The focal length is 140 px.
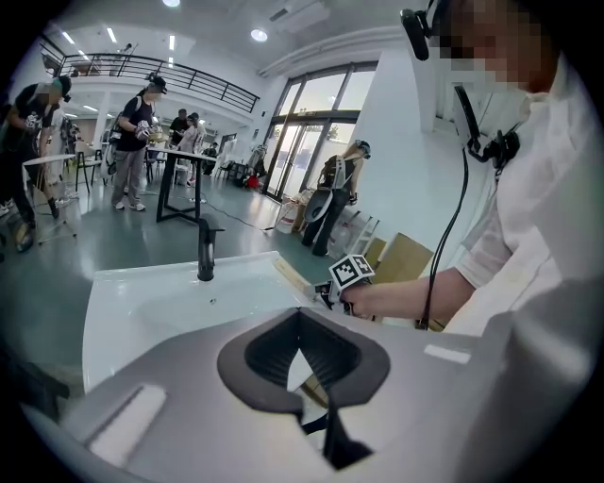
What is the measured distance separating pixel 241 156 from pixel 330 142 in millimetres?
3484

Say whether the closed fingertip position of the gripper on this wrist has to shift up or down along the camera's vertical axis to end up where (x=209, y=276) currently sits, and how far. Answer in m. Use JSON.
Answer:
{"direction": "down", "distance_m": 0.047}

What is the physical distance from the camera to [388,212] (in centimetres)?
198.3

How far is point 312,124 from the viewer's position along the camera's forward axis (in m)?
3.121

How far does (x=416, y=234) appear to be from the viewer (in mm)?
1746

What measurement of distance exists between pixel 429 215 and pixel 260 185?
4425 millimetres

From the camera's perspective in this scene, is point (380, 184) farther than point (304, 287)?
Yes

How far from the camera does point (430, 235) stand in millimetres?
1614

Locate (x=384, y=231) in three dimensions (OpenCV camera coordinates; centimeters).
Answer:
(130.4, -13.2, 203.8)

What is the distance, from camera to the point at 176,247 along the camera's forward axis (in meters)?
1.018

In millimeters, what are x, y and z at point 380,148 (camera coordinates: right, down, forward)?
(1306, -1503, 1922)

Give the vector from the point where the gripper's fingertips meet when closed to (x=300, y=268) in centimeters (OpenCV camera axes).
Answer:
(-1.3, 24.7, 137.5)

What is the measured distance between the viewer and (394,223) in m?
1.933

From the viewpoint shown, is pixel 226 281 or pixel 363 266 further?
pixel 226 281

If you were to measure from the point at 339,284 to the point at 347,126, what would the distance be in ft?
11.806

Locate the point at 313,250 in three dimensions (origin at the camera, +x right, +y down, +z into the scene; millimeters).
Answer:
(170, 140, 1884)

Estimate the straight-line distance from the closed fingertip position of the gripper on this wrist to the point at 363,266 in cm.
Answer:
25.4

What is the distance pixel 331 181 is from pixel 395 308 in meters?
1.546

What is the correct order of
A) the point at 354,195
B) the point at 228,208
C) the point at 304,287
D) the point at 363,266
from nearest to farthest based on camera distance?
the point at 363,266
the point at 304,287
the point at 354,195
the point at 228,208

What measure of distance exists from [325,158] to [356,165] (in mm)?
1781

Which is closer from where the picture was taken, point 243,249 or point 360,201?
point 243,249

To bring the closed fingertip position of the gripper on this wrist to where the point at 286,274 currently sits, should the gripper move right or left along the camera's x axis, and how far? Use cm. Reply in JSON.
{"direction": "left", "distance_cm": 6.0}

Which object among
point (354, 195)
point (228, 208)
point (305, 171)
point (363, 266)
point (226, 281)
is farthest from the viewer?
point (305, 171)

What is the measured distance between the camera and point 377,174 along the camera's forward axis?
201.4 centimetres

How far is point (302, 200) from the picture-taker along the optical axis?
2.183 meters

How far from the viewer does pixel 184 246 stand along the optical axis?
1.074m

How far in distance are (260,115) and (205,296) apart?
233.88 inches
